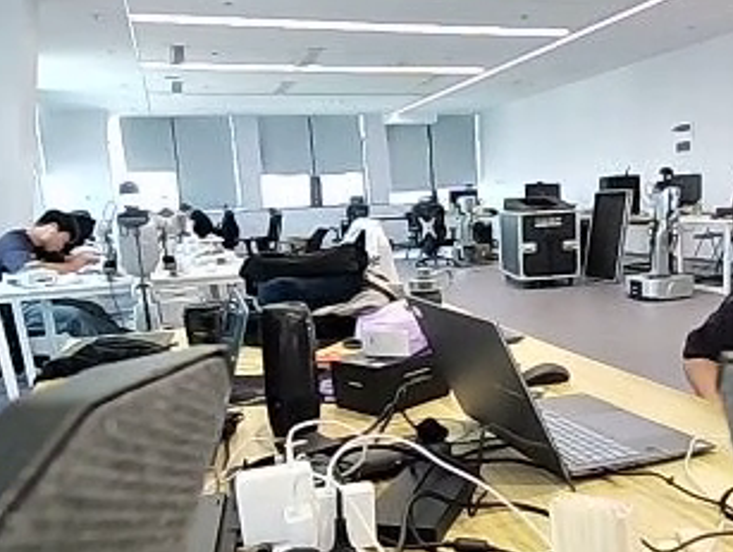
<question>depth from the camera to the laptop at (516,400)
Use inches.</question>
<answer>36.6 inches</answer>
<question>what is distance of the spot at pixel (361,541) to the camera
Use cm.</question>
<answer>70.7 centimeters</answer>
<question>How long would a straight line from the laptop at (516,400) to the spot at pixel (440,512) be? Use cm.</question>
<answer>20.4 centimeters</answer>
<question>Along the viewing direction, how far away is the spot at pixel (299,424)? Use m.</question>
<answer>1.211 meters</answer>
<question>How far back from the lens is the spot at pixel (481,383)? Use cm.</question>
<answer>103.6 centimeters</answer>
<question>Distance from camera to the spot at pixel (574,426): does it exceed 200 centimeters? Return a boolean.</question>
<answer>false</answer>
